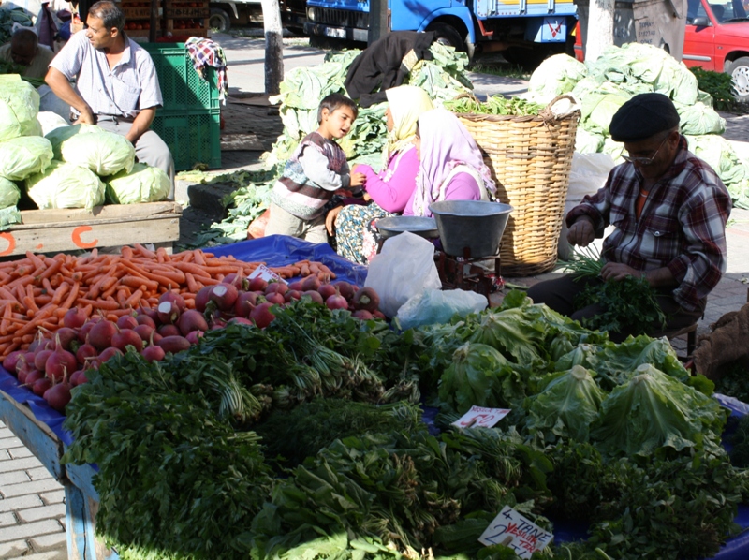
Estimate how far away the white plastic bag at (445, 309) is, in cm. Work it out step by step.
Edge pixels: (394, 317), (487, 301)
Physical span ≈ 42.1 cm
Span in pixels = √((487 - 394)² + (317 - 301)²) = 94 px
Focal length ≈ 760 px
Depth = focal length × physical span / span in pixels = 760 × 42.1 / 94 = 340.4 cm
